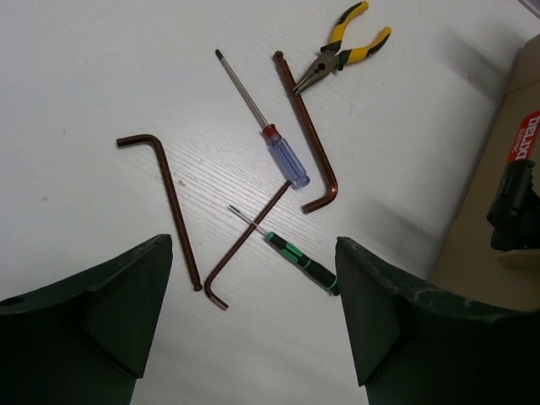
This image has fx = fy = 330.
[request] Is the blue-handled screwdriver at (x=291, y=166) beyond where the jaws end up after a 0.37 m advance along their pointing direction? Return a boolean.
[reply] false
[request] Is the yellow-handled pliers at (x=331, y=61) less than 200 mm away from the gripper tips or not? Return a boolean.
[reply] false
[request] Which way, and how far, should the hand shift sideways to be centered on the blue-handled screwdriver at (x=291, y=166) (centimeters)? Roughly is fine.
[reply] Should be 3 cm to the right.
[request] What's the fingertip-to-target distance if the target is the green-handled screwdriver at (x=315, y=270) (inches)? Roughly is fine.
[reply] That's about 8 in.
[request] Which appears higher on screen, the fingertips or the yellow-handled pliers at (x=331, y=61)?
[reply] In the photo, the yellow-handled pliers at (x=331, y=61) appears higher than the fingertips.
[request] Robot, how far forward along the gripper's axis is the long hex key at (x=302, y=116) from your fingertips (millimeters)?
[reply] Still 224 mm.
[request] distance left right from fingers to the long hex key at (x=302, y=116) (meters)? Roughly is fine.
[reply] Maybe 0.05 m to the right.
